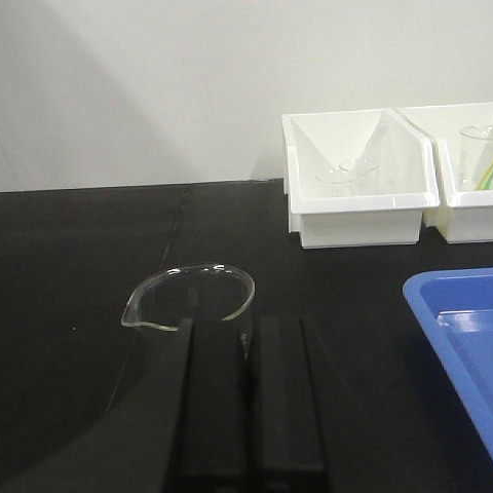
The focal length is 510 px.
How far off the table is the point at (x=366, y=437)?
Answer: 7.8 inches
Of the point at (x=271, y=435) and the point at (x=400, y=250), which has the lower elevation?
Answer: the point at (x=400, y=250)
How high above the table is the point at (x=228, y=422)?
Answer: 7.8 inches
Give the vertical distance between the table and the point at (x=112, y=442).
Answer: 8.0 inches
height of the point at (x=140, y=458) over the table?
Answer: 8.1 inches
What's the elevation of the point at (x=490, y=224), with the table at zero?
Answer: 0.9 inches
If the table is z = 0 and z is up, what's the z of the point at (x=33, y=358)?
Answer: 0.0 inches
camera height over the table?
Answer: 10.2 inches
